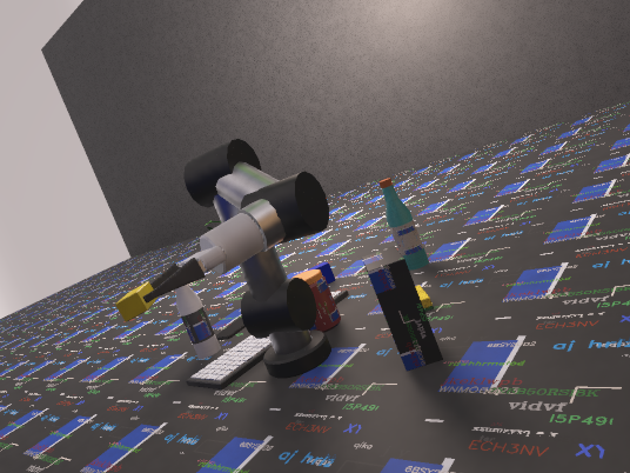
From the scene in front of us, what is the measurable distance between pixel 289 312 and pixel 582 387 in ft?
1.488

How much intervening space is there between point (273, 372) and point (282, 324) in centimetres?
10.0

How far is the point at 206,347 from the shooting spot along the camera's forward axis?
1.252 metres

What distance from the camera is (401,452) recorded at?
647mm

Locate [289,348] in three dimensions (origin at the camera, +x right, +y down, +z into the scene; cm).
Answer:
(-5.0, 20.9, 98.1)

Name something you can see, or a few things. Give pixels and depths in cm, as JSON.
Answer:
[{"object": "bottle", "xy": [196, 322], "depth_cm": 124.2}, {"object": "block", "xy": [135, 302], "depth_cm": 68.7}, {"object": "box", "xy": [402, 308], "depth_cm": 82.1}]

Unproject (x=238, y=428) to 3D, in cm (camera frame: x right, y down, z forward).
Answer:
(-12.6, 31.1, 84.4)

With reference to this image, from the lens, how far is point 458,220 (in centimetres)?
166.2

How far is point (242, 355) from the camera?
112.7cm

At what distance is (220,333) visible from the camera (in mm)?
1383

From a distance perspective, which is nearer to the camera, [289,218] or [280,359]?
[289,218]

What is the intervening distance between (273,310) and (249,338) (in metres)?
0.298

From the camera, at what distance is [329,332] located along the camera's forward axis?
112.4 centimetres

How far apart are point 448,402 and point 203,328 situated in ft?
2.269

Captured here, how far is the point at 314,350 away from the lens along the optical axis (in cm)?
96.8

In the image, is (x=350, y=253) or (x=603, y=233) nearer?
(x=603, y=233)

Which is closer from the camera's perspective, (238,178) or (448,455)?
(448,455)

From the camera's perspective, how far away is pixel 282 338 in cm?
97.9
